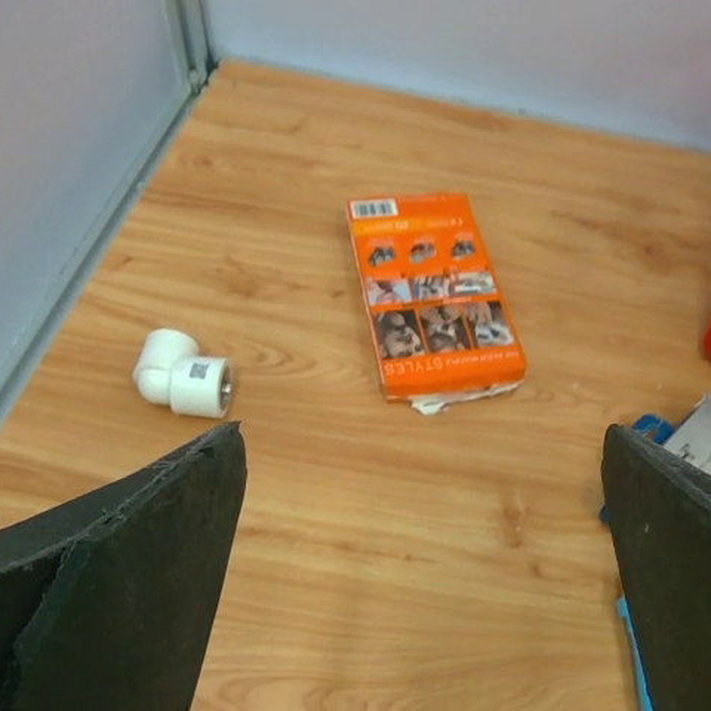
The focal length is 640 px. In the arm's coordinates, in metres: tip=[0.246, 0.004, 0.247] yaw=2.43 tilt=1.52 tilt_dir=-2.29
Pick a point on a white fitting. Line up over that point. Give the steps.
White fitting: at (179, 378)
Spot straight below the gripper: (379, 655)
Gap right in the picture ≈ -0.128 m
Gap up in the picture ≈ 0.143 m
Picture right, in the arm's axes = (cos(yaw), sin(yaw)) = (cos(2.43), sin(2.43)) = (-0.757, 0.653)
Picture up, in the arm's axes = (-sin(yaw), cos(yaw)) = (-0.653, -0.757)
Move = gap right × picture right + gap up × picture up = -0.128 × (-0.757, 0.653) + 0.143 × (-0.653, -0.757) = (0.004, -0.192) m
Target = tip + move = (0.246, 0.004) + (0.004, -0.192) = (0.250, -0.188) m
Distance to move = √(0.004² + (-0.192)²) = 0.192 m
Already lined up (within 0.02 m)? 0.192 ≥ 0.02, so no
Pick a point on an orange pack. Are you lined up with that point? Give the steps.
Orange pack: at (442, 325)
Spot straight below the gripper: (379, 655)
Gap right in the picture ≈ 0.032 m
Gap up in the picture ≈ 0.207 m
Picture right, in the arm's axes = (cos(yaw), sin(yaw)) = (cos(2.43), sin(2.43)) = (-0.757, 0.653)
Picture up, in the arm's axes = (-sin(yaw), cos(yaw)) = (-0.653, -0.757)
Move = gap right × picture right + gap up × picture up = 0.032 × (-0.757, 0.653) + 0.207 × (-0.653, -0.757) = (-0.159, -0.136) m
Target = tip + move = (0.246, 0.004) + (-0.159, -0.136) = (0.087, -0.132) m
Distance to move = √((-0.159)² + (-0.136)²) = 0.209 m
Lined up (within 0.02 m)? 0.209 ≥ 0.02, so no
